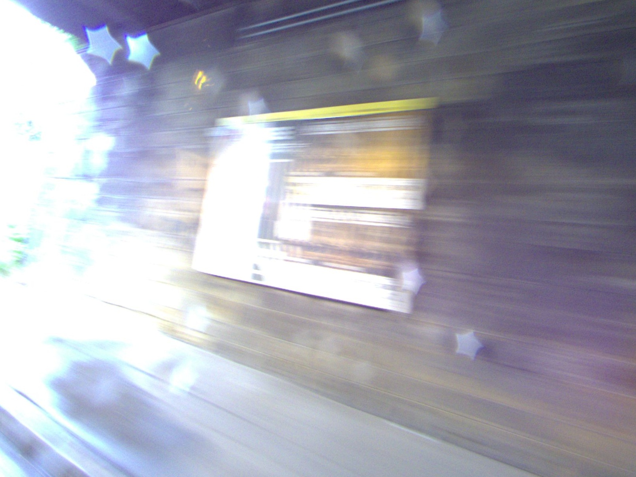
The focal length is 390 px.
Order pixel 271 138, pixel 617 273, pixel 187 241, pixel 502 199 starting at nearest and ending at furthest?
pixel 617 273
pixel 502 199
pixel 271 138
pixel 187 241

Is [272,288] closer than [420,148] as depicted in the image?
No

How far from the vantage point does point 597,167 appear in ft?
8.64

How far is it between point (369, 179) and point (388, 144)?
1.09 feet

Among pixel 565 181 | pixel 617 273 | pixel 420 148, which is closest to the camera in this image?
pixel 617 273

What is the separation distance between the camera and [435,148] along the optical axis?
329cm

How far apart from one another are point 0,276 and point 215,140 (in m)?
5.40

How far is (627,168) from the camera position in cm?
255

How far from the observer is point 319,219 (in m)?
3.80

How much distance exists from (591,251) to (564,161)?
0.63 m

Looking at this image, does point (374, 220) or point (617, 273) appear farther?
point (374, 220)

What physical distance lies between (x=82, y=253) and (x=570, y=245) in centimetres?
637

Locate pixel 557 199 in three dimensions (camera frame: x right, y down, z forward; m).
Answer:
(1.69, -0.26, 2.74)

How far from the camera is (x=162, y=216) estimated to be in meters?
5.18

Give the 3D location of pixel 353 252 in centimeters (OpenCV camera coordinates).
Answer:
(32, 12, 355)

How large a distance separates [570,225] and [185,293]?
3.98 metres

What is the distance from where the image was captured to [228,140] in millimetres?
4700

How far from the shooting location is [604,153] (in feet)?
8.62

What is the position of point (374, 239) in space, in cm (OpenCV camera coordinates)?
(51, 1, 349)

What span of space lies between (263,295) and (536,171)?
2683 mm

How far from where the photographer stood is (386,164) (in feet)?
11.4

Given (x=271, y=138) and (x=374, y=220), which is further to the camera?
(x=271, y=138)

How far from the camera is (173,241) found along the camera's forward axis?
501 cm
